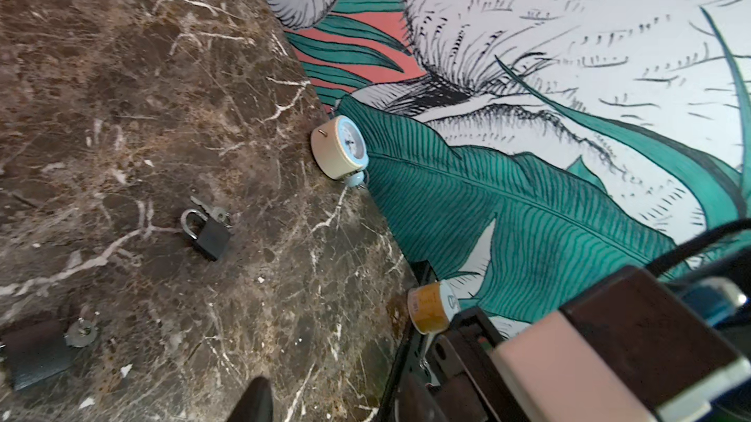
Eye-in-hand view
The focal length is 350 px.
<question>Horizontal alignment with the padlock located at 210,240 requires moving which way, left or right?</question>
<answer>left</answer>
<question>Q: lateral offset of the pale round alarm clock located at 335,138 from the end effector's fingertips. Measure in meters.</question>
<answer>0.014 to the right</answer>
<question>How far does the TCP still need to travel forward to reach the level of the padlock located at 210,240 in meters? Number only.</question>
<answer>0.223</answer>
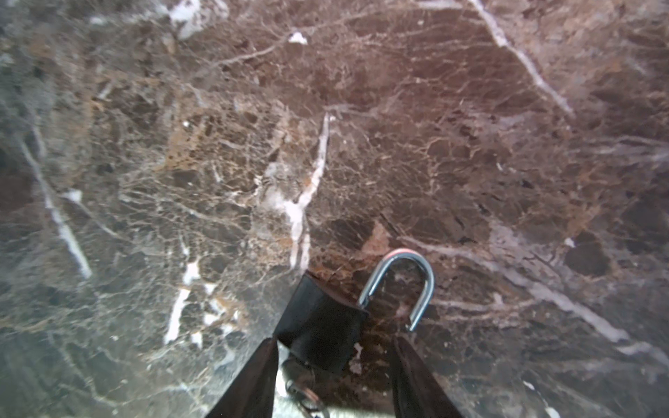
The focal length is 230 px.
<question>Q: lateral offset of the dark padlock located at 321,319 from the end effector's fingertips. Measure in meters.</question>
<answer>0.003 to the left</answer>
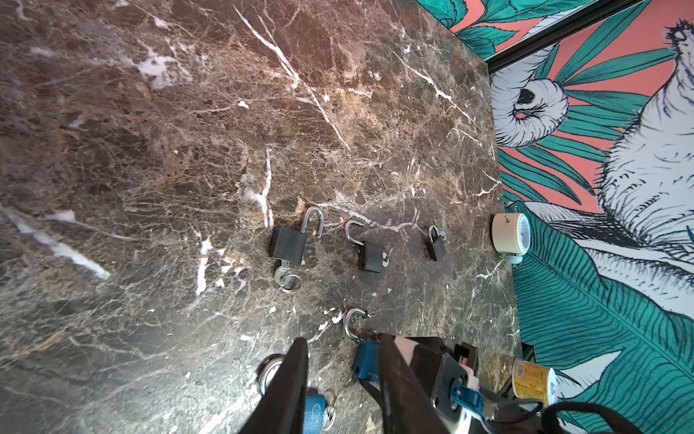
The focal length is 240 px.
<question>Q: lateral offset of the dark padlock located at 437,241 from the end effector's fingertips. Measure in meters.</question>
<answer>0.159 to the right</answer>
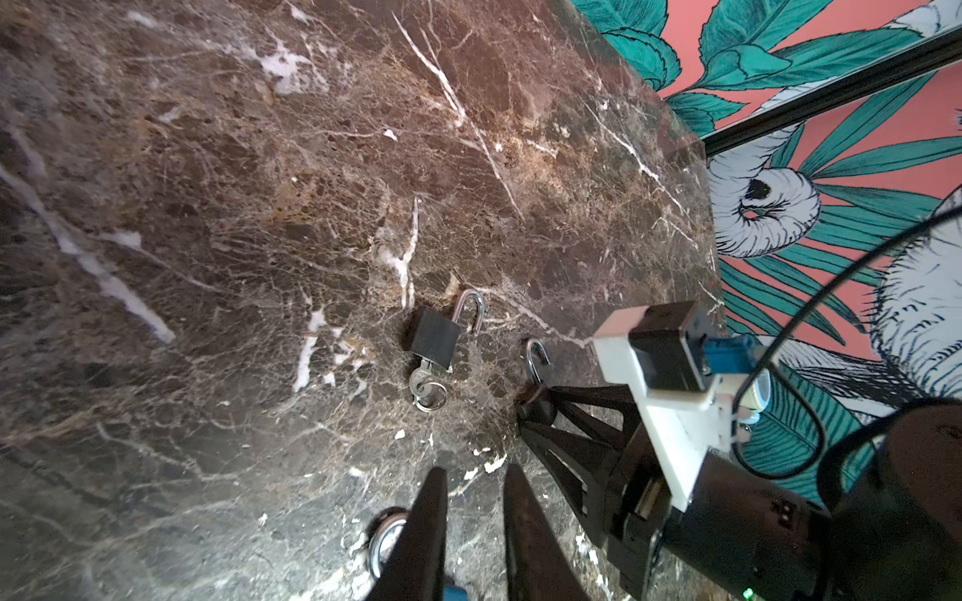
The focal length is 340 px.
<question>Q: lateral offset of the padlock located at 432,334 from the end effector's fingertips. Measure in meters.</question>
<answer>0.021 to the left</answer>
